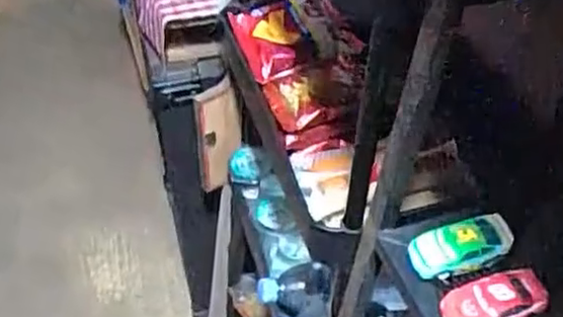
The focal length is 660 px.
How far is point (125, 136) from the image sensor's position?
2000 millimetres

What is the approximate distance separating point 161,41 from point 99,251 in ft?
2.81

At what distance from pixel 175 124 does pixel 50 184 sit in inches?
45.08

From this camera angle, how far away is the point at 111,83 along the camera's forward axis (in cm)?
202.7

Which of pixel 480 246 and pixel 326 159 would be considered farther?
pixel 326 159

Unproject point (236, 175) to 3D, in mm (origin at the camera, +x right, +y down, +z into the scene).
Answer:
(-70, 26, 1042)

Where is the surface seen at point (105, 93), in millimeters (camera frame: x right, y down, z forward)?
(-534, -198, 2033)

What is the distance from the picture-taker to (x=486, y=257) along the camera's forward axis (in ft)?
1.60

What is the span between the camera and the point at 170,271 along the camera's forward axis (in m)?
1.85

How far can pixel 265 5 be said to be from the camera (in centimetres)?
84.3

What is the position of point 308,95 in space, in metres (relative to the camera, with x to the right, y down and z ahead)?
(0.030, -0.071, 0.745)

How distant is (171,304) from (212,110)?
0.81 meters

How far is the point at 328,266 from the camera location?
918 millimetres

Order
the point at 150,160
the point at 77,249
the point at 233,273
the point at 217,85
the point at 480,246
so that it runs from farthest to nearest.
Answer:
the point at 150,160 → the point at 77,249 → the point at 233,273 → the point at 217,85 → the point at 480,246

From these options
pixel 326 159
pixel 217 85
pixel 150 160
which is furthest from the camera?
pixel 150 160

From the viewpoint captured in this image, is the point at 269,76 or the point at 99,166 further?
the point at 99,166

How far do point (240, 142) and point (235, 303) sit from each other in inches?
12.73

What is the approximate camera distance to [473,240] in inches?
19.13

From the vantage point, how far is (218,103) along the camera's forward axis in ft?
3.32

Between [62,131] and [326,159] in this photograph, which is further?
[62,131]

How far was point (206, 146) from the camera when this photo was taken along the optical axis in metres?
1.03

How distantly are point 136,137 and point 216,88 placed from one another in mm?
1024

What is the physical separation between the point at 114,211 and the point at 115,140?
8.49 inches
